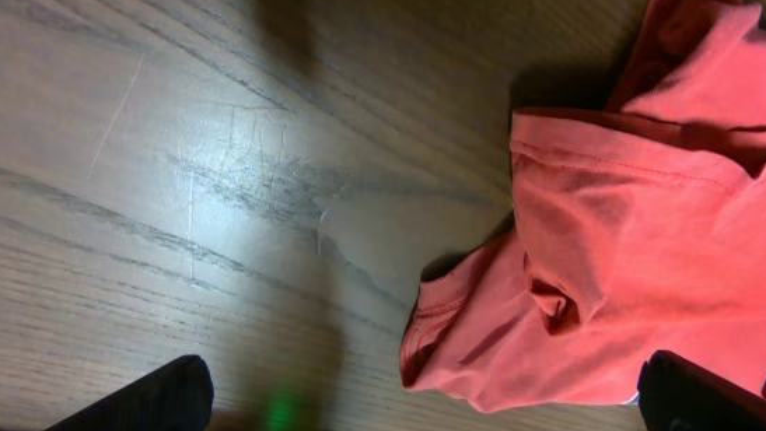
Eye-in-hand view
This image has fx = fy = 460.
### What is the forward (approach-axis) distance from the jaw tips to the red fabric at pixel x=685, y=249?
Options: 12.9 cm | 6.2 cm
12.9 cm

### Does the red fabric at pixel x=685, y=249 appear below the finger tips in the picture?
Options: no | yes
no

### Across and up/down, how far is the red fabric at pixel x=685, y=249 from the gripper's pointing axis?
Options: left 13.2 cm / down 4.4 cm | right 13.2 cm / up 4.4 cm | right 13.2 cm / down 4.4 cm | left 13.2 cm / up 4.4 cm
right 13.2 cm / down 4.4 cm

